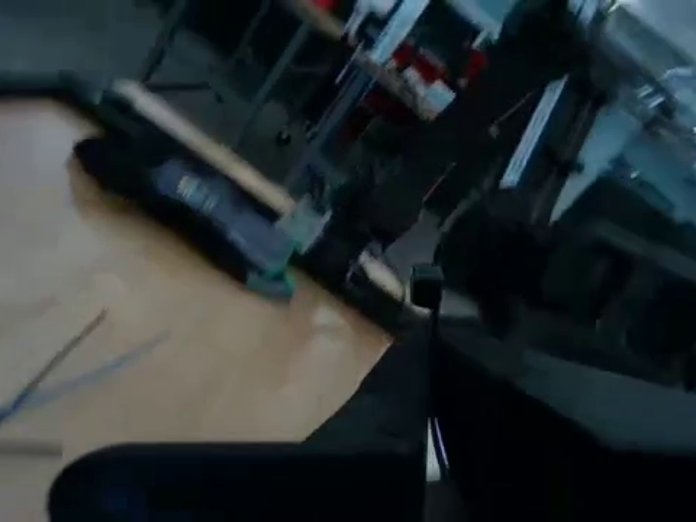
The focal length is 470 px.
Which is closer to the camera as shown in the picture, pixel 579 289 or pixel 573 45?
pixel 579 289

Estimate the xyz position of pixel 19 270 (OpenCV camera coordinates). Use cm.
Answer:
(-22.8, 0.7, 34.7)

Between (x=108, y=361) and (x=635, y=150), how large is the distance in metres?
4.522

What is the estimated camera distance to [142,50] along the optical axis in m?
3.327

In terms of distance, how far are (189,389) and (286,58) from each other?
7.819 ft

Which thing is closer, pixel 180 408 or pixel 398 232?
pixel 180 408

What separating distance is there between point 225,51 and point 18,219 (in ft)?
11.560

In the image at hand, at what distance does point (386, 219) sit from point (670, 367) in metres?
0.390

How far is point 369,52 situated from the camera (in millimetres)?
2342

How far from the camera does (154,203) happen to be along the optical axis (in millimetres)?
478

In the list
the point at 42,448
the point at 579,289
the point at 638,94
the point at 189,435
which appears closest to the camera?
the point at 579,289

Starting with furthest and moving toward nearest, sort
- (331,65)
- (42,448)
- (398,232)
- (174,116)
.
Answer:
(331,65), (174,116), (398,232), (42,448)

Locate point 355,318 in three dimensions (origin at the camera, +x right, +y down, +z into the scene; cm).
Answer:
(1.1, 7.1, 58.2)

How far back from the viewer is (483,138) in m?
0.465

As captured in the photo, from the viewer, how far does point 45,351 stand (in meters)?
0.310

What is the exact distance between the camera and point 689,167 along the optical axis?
3685 millimetres

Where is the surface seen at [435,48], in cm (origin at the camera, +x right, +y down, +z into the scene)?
(60.9, -146.6, 320.1)

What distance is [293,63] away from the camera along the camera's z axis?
249.9cm

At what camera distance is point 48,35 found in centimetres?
261.4

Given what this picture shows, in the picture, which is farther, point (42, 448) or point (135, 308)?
point (135, 308)

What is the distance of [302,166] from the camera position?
2.728 meters

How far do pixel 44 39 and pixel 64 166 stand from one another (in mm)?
2652

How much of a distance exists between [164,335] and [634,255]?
33.2cm
